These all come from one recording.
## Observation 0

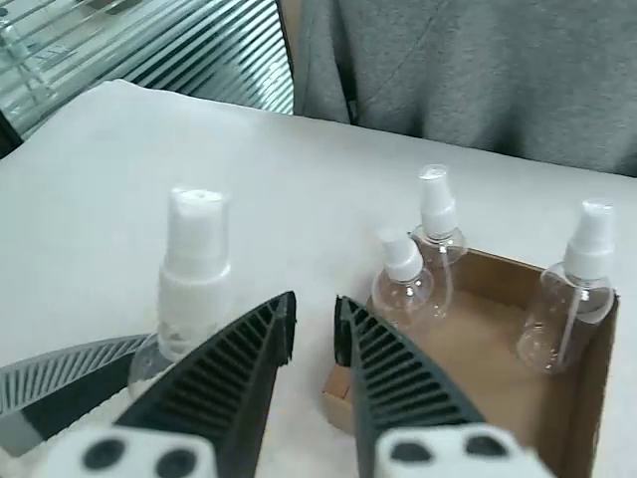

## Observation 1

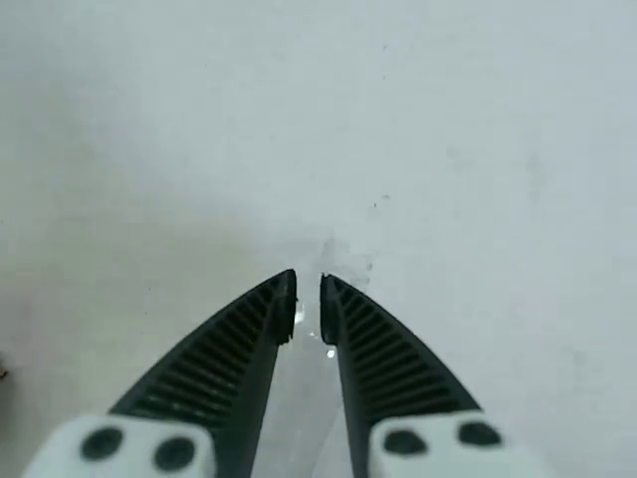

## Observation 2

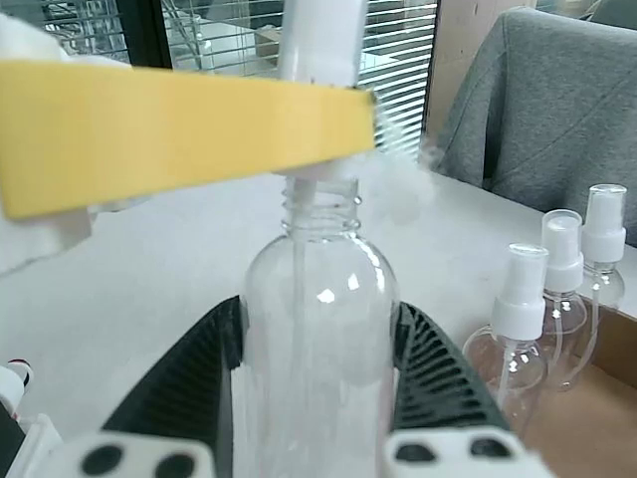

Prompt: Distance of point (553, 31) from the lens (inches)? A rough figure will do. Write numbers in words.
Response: Eighteen inches.

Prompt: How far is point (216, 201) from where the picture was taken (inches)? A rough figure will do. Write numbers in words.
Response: Twenty-one inches.

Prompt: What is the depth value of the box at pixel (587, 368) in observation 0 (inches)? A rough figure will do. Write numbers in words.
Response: Thirteen inches.

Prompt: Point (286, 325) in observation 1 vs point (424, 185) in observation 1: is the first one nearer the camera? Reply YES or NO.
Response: YES.

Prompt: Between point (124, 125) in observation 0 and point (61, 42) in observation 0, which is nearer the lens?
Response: Point (124, 125) in observation 0.

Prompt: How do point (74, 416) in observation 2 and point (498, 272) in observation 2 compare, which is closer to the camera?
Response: Point (74, 416) in observation 2.

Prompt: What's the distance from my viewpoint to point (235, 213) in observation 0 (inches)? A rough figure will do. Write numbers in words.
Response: Twenty inches.

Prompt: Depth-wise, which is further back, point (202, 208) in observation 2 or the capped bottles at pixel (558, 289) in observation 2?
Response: Point (202, 208) in observation 2.

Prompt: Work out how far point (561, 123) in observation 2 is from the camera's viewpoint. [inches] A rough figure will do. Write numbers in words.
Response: Nineteen inches.

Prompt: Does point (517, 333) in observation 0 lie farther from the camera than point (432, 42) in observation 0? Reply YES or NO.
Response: NO.

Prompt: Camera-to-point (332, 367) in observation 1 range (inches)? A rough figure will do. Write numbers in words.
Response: Seven inches.

